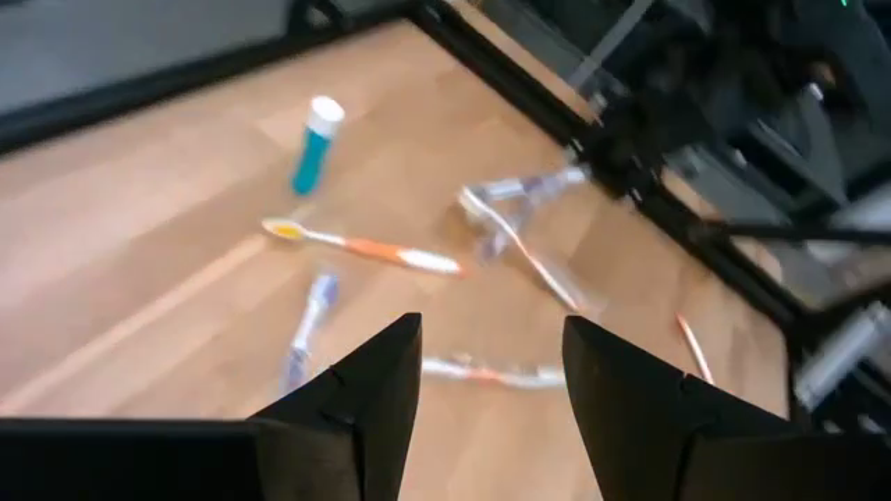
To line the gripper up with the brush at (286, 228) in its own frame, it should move 14.8 cm left and 5.2 cm down.
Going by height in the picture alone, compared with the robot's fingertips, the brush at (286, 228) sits higher.
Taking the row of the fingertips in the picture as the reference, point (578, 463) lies below it.
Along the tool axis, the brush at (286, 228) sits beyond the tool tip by 26.3 cm.
